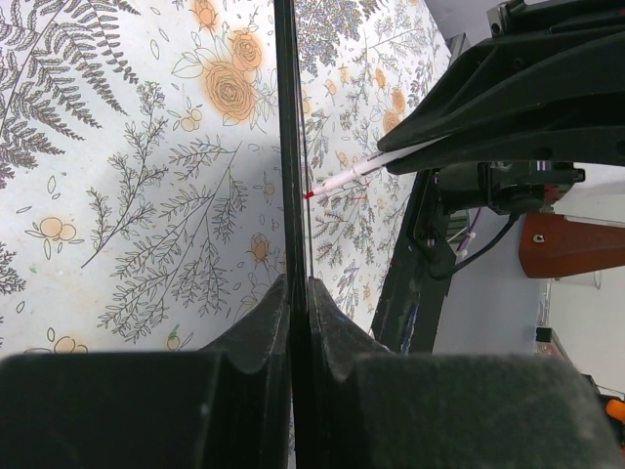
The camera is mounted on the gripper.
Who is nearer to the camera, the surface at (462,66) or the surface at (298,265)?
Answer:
surface at (298,265)
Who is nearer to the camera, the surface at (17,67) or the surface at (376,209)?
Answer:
surface at (17,67)
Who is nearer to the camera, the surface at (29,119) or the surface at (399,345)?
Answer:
surface at (29,119)
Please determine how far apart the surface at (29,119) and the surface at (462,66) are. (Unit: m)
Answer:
0.233
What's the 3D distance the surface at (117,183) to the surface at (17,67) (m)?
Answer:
0.071
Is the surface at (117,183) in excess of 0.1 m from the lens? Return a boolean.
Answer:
True
